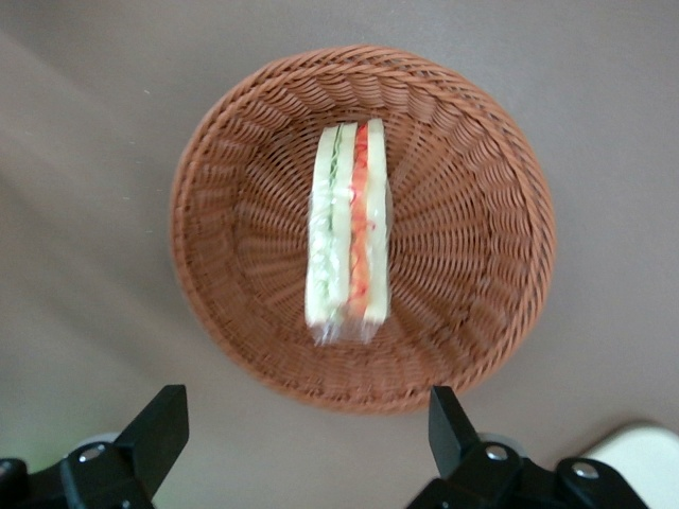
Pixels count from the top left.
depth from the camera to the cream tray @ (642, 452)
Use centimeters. Maybe 39.5 centimeters.
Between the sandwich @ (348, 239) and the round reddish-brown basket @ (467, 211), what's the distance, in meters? I'd say 0.121 meters.
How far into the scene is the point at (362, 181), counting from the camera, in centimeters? The camera is 27.4 centimeters from the point at (362, 181).
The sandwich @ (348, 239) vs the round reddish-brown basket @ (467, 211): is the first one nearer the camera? Yep.
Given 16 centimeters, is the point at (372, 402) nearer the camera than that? Nope.
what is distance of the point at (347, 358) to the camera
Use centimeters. Roughly 38.6 centimeters.
